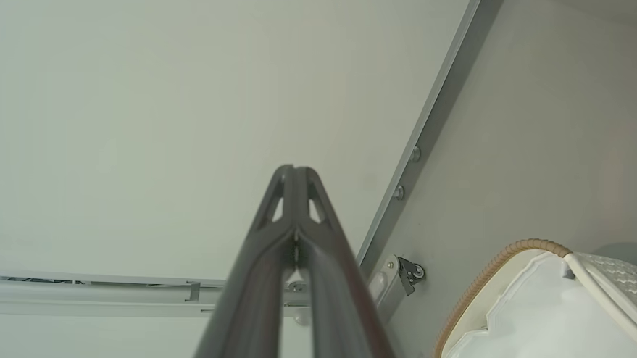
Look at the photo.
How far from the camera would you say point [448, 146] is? It's about 77.1 centimeters away.
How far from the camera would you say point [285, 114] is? It's about 67.7 centimeters away.
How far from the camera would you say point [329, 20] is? It's about 58.9 centimeters away.
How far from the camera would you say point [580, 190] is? It's about 50.8 centimeters away.
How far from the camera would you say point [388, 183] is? It's about 83.5 centimeters away.
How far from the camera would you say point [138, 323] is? It's about 71.8 centimeters away.
